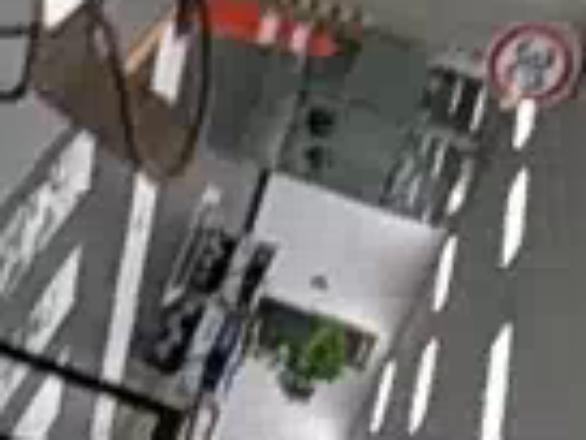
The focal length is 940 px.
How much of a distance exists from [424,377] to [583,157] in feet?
8.54

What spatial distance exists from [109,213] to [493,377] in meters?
3.22

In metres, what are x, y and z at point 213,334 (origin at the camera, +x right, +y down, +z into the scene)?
(-0.780, 1.097, 8.830)

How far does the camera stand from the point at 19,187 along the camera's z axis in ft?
11.28

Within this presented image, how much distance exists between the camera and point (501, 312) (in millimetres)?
7387

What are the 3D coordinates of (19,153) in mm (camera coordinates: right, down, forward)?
(-991, -240, 3322)

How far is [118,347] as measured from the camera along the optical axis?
6.54 meters

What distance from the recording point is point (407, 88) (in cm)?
1068.1

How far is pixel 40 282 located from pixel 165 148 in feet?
7.15

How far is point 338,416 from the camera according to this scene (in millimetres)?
9970

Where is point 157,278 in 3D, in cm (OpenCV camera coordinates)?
(-107.8, 46.1, 724.4)

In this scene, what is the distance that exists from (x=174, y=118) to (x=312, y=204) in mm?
8260

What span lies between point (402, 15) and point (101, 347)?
4.04 meters

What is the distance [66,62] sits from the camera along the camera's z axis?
210.7 centimetres

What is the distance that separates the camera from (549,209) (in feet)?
23.80

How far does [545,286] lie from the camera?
6637 millimetres

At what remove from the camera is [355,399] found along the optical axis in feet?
32.85

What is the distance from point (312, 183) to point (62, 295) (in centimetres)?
612.9
